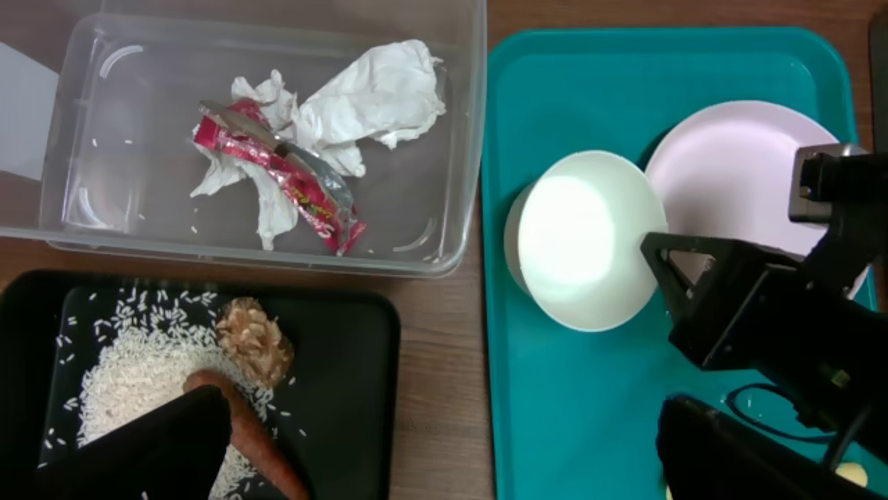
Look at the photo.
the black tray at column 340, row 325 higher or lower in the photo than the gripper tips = higher
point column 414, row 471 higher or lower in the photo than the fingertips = lower
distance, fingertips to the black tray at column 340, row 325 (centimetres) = 26.3
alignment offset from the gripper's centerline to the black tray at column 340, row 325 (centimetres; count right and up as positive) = -8.0, -13.1
